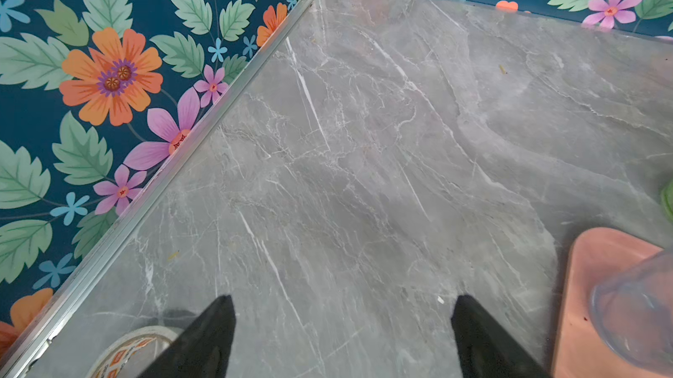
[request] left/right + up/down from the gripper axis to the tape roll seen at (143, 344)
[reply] 16.7cm to the left, 15.3cm down
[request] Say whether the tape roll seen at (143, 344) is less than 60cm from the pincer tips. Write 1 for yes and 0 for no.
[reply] 1
